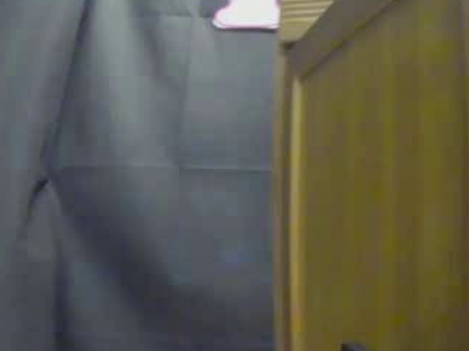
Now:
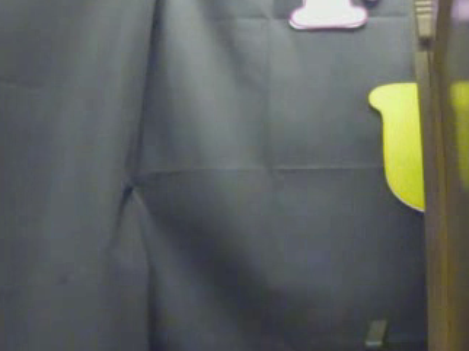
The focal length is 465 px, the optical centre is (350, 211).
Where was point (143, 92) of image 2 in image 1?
[66, 86]
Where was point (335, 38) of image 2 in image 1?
[256, 38]
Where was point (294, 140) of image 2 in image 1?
[206, 140]
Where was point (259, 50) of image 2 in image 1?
[181, 48]
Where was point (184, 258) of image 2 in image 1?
[93, 253]
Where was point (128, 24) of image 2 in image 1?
[58, 17]
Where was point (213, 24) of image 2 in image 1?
[140, 20]
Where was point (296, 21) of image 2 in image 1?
[220, 20]
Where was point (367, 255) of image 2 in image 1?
[266, 257]
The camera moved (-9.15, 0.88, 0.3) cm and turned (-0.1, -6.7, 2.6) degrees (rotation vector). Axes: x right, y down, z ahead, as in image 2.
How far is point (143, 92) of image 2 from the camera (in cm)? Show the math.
Match in image 1: (66, 86)
Lens distortion: too large to triangulate
Estimated depth ≈ 102.7 cm
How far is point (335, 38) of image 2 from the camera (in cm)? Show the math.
Match in image 1: (256, 38)
Lens distortion: too large to triangulate
Estimated depth ≈ 109.3 cm
